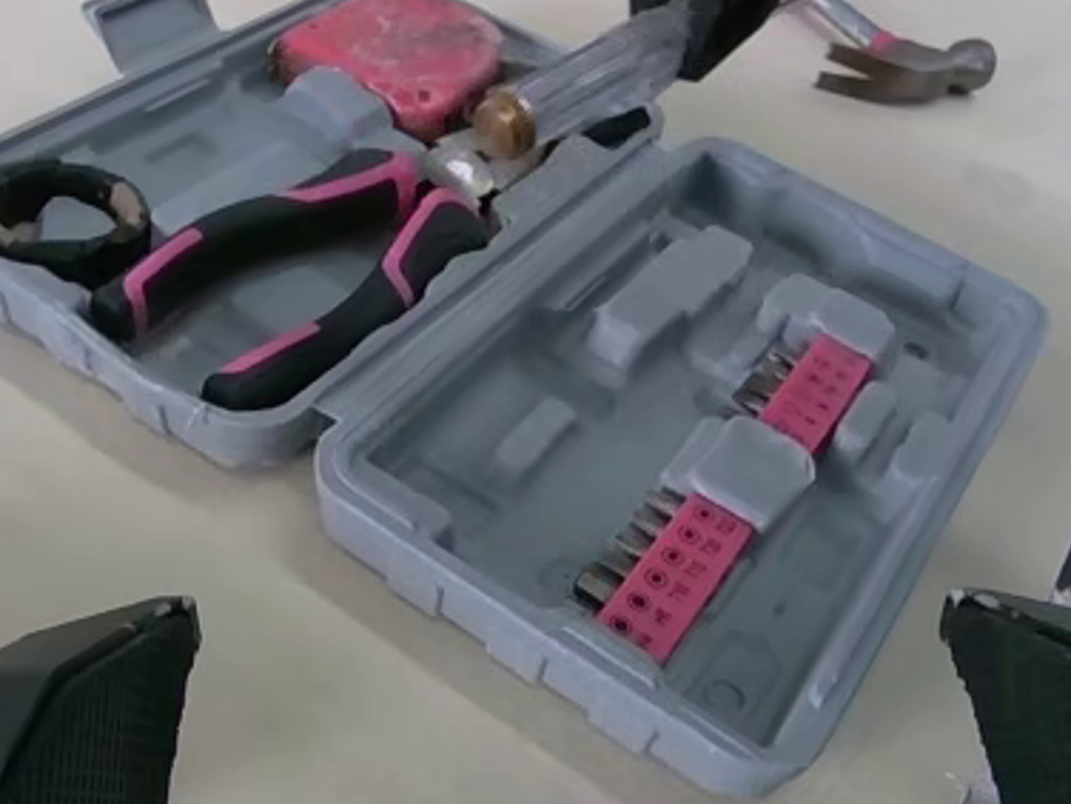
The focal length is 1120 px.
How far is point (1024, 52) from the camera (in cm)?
48.6
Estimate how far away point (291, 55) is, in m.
0.341
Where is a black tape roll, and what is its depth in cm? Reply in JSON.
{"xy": [7, 212], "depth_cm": 27.9}
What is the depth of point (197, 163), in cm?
30.8
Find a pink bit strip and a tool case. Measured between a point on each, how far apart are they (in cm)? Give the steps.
Pink bit strip: pixel (690, 560), depth ≈ 23.8 cm
Tool case: pixel (494, 437), depth ≈ 26.0 cm
Difference across the image ≈ 5.0 cm
Depth difference = 26.0 − 23.8 = 2.2 cm
Total distance = √(difference across the image² + depth difference²) = √(5.0² + 2.2²) = 5.5 cm
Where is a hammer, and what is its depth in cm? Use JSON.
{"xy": [898, 69], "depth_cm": 42.8}
